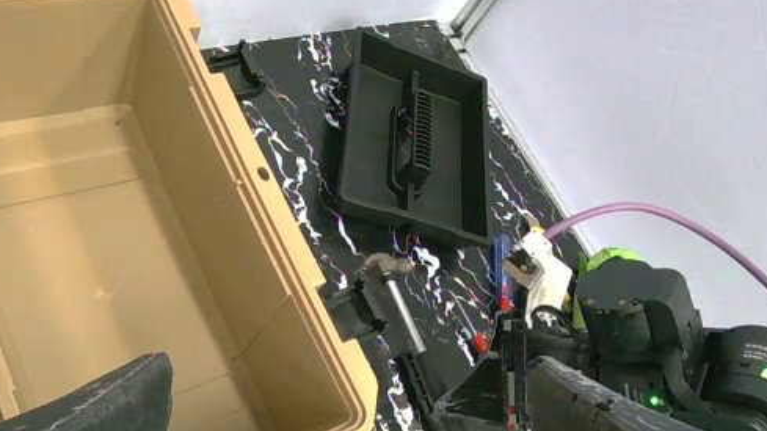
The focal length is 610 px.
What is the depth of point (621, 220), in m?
0.901
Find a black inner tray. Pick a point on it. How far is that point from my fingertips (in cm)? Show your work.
Where the fingertips would meet: pixel (345, 367), depth ≈ 14.9 cm
Black inner tray: pixel (411, 176), depth ≈ 76.3 cm
Forward = object depth - fingertip depth = 76.3 - 14.9 = 61.4 cm
Right of the fingertips ≈ 7.4 cm
Down from the fingertips ≈ -15.8 cm
Distance = sqrt(forward^2 + right^2 + down^2) = sqrt(61.4^2 + 7.4^2 + (-15.8)^2) = 63.8 cm
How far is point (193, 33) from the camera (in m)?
0.535
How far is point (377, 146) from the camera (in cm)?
80.0
